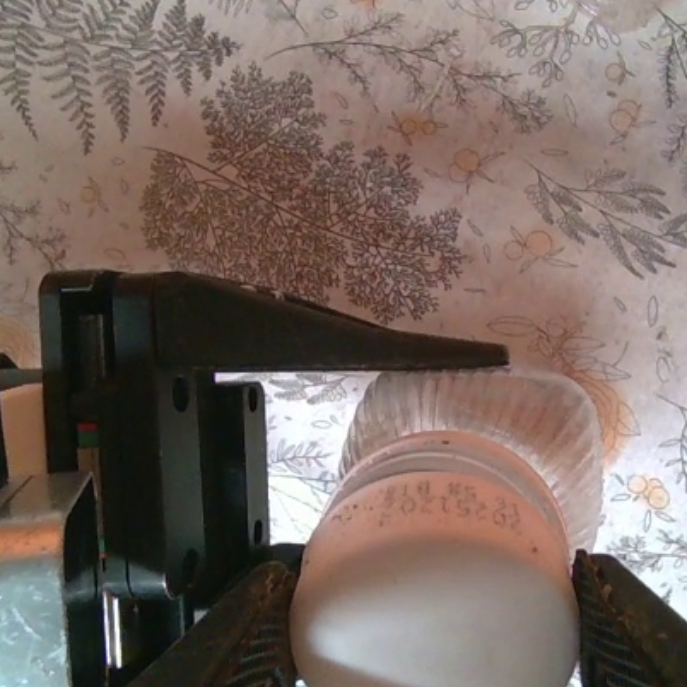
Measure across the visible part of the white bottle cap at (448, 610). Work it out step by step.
Physical span: about 4.0 cm
Endpoints: (291, 610), (576, 610)
Span in the image = 576 - 291 = 285 px
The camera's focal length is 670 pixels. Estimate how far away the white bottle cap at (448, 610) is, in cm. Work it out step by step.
Depth = focal length * physical span / span in the image = 670 * 4.0 / 285 = 9.4 cm
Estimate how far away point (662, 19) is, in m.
0.271
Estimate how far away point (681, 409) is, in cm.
27.7
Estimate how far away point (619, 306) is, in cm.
27.9
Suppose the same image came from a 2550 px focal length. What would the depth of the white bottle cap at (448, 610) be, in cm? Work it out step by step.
Depth = focal length * physical span / span in the image = 2550 * 4.0 / 285 = 35.8 cm
